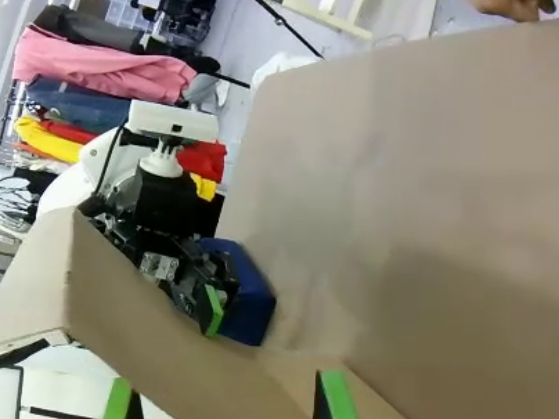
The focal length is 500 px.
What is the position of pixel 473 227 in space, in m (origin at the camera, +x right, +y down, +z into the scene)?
(0.133, 0.010, 0.325)

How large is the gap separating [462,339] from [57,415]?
0.989m

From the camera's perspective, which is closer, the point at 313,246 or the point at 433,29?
the point at 313,246

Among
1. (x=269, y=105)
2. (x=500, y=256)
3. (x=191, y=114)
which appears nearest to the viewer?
(x=500, y=256)

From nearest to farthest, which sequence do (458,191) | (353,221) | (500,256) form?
1. (500,256)
2. (458,191)
3. (353,221)

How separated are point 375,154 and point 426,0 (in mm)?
1782

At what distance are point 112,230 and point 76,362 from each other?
62.80 inches

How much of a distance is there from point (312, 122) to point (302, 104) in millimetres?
56

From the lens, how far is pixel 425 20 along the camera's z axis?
1.922m

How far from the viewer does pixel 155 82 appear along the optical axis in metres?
1.849

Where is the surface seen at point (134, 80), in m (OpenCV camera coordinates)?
(-0.541, -0.500, 1.825)

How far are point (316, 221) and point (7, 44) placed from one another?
237.74 inches

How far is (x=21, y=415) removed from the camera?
3.071 feet

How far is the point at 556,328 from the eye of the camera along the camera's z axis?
9.53 inches

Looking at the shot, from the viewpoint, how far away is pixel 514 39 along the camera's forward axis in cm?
32.1

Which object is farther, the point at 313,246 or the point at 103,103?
the point at 103,103

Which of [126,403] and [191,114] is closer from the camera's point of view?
[126,403]

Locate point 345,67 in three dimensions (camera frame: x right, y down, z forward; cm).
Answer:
(7.8, -16.5, 56.5)

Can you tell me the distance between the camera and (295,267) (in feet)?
1.825

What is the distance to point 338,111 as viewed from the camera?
556mm

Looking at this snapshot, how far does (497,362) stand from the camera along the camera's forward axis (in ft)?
0.898

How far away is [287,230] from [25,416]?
791 mm

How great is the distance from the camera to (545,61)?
0.951 feet
